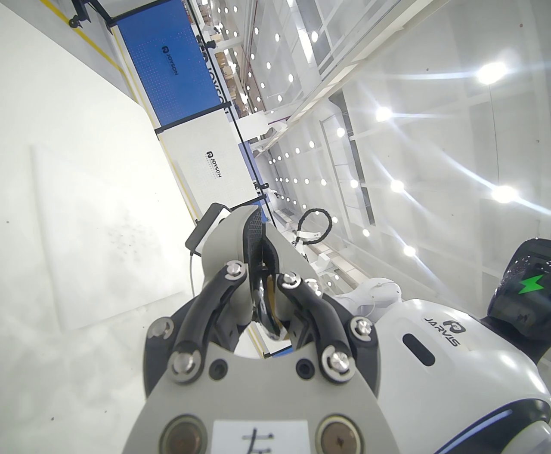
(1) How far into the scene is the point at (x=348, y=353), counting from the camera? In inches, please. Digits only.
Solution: 2.5
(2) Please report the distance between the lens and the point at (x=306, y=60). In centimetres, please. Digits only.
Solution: 448.7
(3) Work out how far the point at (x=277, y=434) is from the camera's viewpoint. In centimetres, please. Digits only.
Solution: 4.7
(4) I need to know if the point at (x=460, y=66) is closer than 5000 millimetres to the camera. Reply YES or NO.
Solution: YES.
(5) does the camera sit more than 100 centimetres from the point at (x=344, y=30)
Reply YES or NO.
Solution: YES.
